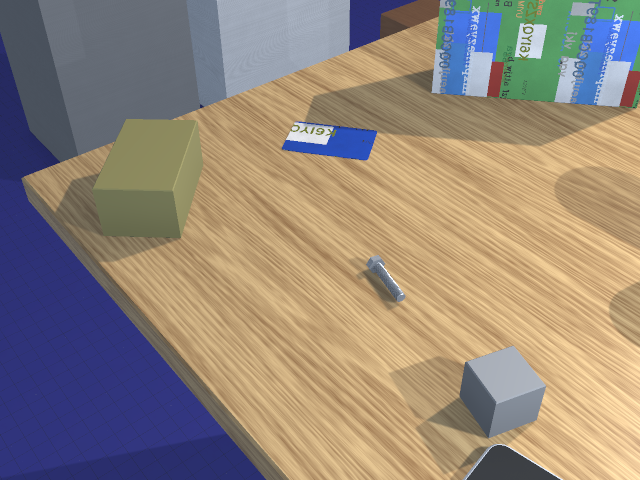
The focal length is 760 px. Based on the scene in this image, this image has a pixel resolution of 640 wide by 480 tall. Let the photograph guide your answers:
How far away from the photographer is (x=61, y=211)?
26.36 inches

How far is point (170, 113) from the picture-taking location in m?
2.330

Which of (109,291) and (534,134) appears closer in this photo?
(109,291)

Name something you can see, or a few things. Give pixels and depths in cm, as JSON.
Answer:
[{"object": "block", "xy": [501, 391], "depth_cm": 46.6}, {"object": "bolt", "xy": [385, 277], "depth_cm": 58.6}]

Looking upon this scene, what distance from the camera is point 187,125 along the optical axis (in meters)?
0.682

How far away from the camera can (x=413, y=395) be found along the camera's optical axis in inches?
20.09

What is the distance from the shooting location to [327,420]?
495mm

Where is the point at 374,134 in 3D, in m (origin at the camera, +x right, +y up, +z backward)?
(0.055, 0.106, -0.759)

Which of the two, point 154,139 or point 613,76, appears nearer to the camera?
point 154,139

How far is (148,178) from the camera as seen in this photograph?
2.033ft

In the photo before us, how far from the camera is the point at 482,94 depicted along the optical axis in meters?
0.812

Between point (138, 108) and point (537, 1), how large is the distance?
169.3 centimetres

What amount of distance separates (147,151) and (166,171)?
0.037 meters

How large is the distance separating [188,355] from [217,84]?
2.058 metres

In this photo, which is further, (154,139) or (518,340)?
(154,139)

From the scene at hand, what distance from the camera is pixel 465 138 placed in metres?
0.753

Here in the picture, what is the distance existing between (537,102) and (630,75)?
0.094 m

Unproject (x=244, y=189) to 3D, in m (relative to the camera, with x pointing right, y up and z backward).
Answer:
(-0.069, 0.046, -0.692)
